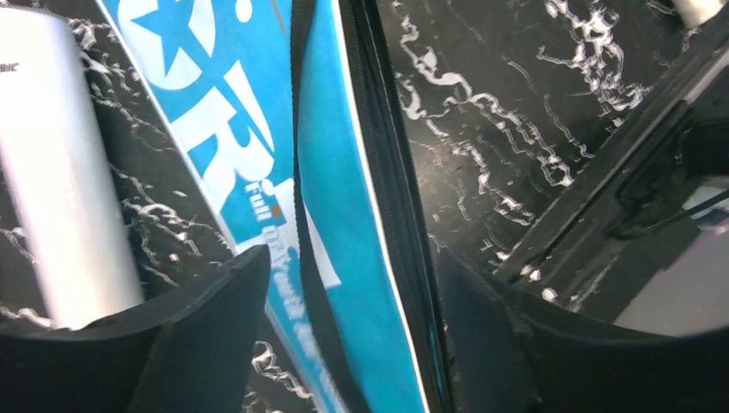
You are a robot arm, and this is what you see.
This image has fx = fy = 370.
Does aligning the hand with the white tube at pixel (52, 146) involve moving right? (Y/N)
N
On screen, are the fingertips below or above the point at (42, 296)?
The fingertips appear above the point at (42, 296) in the camera image.
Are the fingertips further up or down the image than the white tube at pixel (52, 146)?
The fingertips are further down in the image.
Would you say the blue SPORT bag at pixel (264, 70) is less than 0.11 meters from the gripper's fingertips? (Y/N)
N
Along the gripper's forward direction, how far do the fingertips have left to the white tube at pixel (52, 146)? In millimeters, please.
Roughly 124 millimeters ahead of the tips.
